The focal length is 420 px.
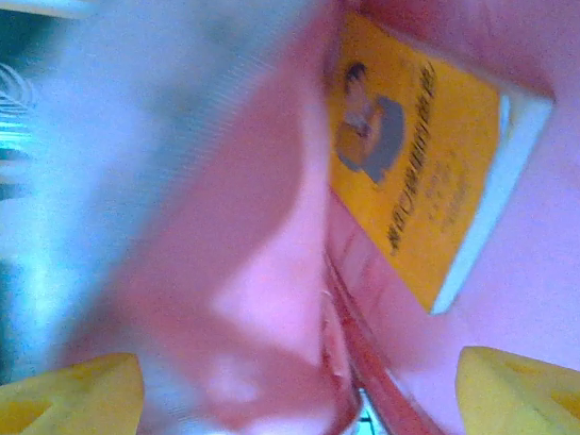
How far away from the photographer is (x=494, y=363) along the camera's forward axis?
0.079m

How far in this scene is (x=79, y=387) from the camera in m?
0.074

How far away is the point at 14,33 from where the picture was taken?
0.564 metres

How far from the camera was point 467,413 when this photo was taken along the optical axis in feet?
0.290

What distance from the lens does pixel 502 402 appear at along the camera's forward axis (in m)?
0.074

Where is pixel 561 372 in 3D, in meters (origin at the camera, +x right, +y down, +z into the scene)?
(0.049, 0.028, 0.075)

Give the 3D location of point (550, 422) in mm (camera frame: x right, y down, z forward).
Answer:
(38, 30, 61)

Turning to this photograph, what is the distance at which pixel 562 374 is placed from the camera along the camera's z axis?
0.074m

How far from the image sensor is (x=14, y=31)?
56.1 centimetres

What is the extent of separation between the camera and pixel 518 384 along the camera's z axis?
7.1cm

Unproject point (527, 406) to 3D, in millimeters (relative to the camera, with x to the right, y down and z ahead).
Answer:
(37, 30, 66)

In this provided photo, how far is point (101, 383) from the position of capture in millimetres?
77
